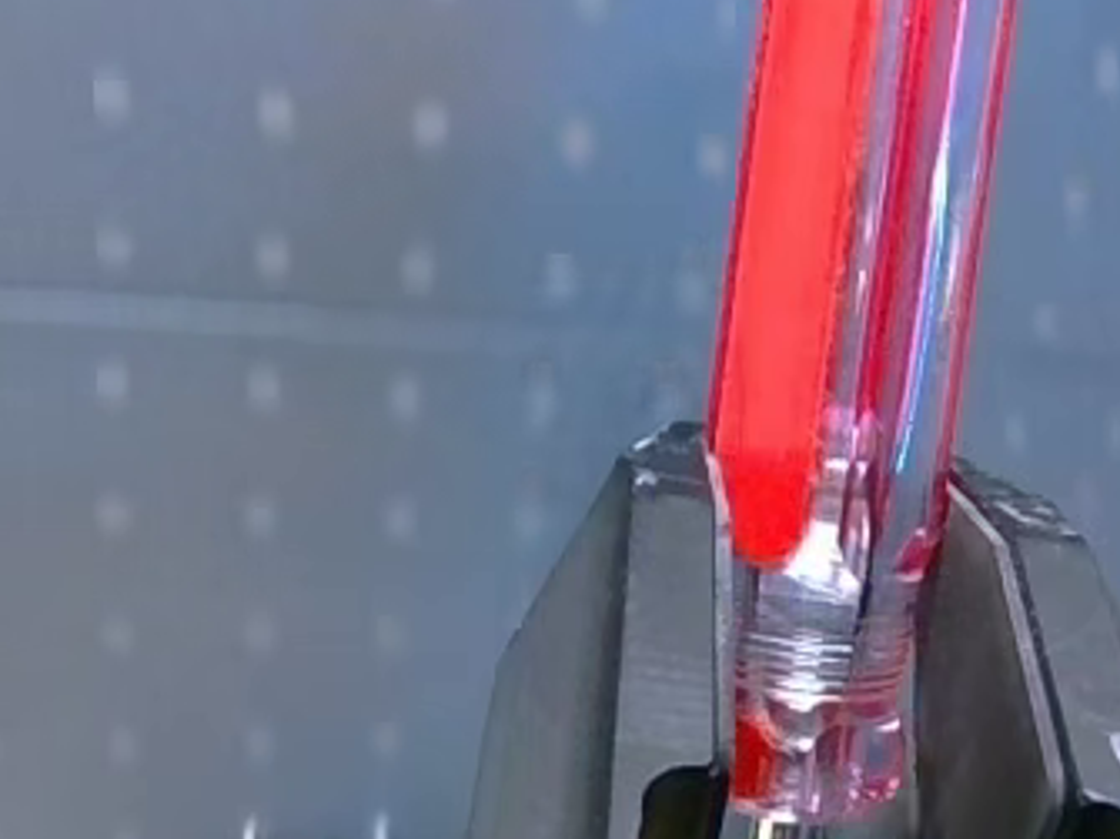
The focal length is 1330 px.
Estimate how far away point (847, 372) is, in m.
0.113
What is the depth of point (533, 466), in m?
0.244
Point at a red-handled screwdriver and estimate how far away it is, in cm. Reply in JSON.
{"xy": [837, 285], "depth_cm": 11.2}
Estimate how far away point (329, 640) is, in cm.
24.7
